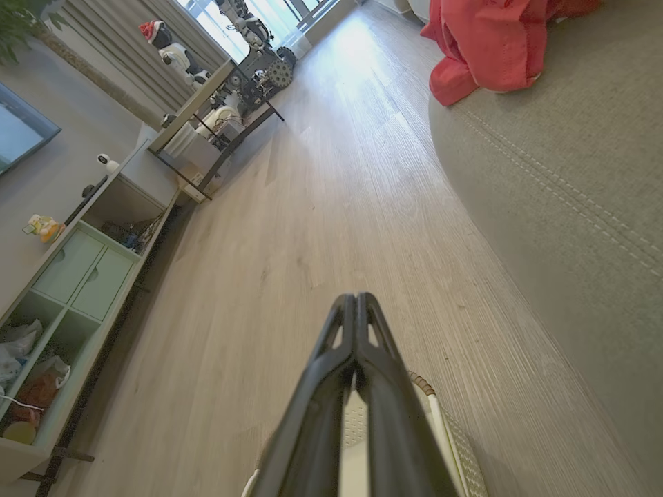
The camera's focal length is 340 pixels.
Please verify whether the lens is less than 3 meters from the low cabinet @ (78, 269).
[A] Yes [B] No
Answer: [A]
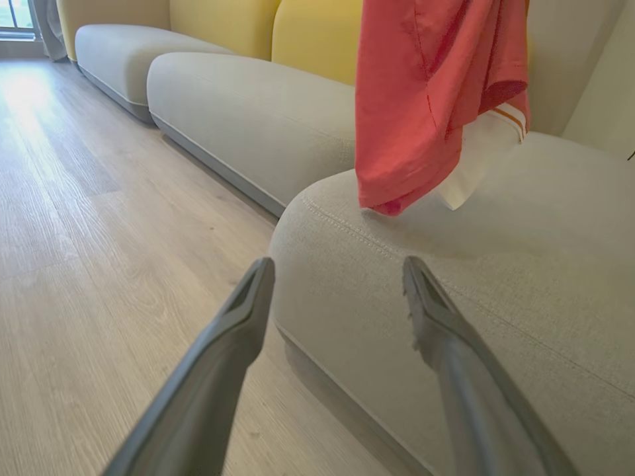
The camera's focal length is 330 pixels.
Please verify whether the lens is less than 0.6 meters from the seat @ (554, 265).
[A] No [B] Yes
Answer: [B]
